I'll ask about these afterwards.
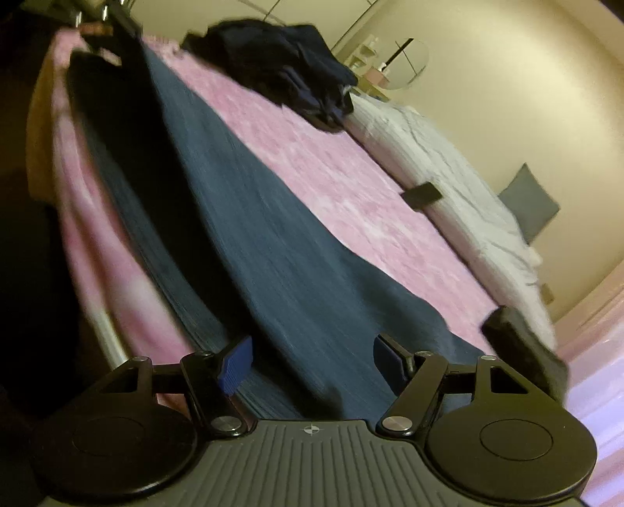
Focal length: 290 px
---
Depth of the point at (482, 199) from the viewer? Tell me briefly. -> The point at (482, 199) sits about 114.9 cm away.
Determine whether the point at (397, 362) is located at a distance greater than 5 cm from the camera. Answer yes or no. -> yes
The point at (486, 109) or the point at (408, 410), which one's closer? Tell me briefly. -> I'd say the point at (408, 410).
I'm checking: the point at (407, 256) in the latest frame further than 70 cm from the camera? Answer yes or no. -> no
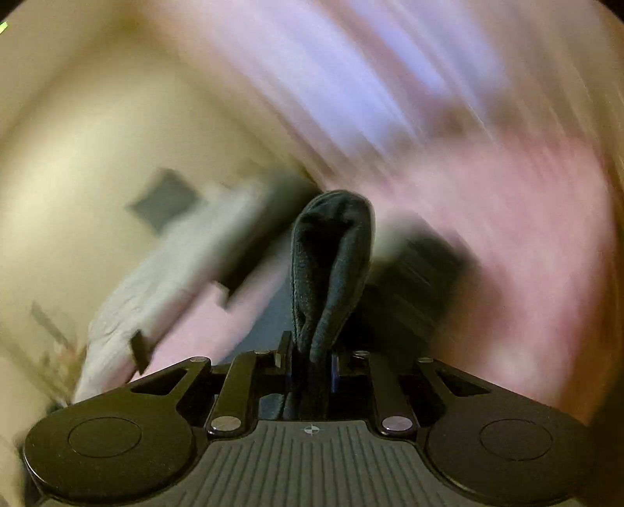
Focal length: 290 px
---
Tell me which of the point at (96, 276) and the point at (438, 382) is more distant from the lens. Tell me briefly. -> The more distant is the point at (96, 276).
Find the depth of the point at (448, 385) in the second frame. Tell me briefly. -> The point at (448, 385) in the second frame sits about 7.4 cm away.
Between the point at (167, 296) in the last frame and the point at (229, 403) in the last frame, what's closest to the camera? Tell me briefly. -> It's the point at (229, 403) in the last frame.
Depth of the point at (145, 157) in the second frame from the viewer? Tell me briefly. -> I'd estimate 143.3 cm.
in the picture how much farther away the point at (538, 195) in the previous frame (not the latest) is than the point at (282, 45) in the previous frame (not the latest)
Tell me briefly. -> The point at (538, 195) in the previous frame (not the latest) sits 62.7 cm further back.
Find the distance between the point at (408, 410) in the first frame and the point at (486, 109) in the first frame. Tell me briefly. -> Somewhere around 192.3 cm.
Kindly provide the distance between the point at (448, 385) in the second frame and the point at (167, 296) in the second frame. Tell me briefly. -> About 99.9 cm apart.
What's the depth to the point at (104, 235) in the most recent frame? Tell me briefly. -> I'd estimate 144.8 cm.
